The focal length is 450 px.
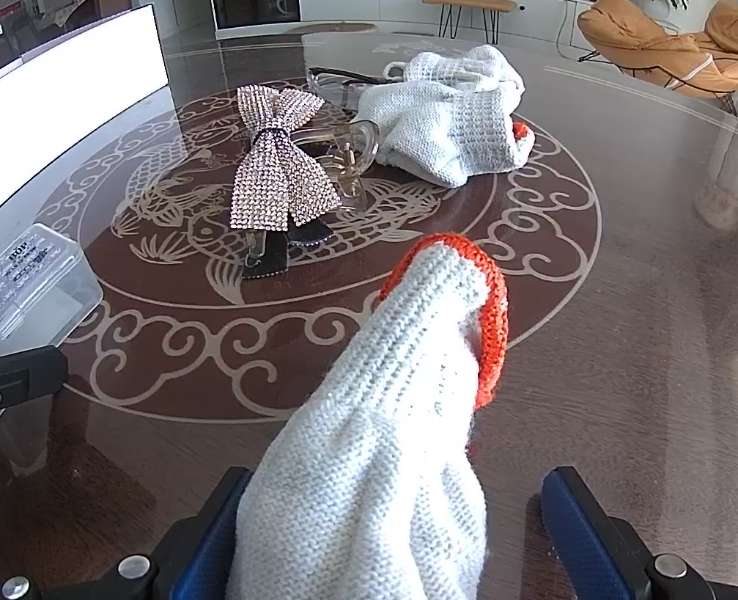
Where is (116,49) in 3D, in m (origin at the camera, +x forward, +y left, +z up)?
(0.344, 0.249, 0.254)

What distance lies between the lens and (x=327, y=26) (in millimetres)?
2577

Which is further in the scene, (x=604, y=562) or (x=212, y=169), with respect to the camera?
(x=212, y=169)

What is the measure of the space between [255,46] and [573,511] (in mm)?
600

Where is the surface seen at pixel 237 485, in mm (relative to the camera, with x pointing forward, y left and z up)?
(96, 31, -42)

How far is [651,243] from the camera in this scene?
19.0 centimetres

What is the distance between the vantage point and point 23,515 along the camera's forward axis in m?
0.110

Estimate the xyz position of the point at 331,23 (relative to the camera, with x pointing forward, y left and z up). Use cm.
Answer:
(265.4, 27.6, 189.6)

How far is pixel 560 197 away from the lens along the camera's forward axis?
0.706 feet

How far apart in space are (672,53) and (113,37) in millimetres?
1585

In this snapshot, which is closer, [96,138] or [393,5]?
[96,138]

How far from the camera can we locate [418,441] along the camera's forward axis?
87 millimetres

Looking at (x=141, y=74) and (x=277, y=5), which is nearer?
(x=141, y=74)

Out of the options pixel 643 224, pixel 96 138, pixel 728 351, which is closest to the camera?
pixel 728 351

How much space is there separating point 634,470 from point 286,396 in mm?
113

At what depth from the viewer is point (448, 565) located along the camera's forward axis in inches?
2.78

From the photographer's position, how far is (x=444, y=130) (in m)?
0.200

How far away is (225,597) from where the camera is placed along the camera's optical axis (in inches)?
2.90

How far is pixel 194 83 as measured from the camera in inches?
16.17

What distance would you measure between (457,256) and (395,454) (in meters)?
0.050

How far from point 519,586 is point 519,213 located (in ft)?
0.537

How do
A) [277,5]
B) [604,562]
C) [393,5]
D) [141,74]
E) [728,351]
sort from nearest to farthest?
[604,562]
[728,351]
[141,74]
[393,5]
[277,5]

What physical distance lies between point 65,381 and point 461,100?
217mm
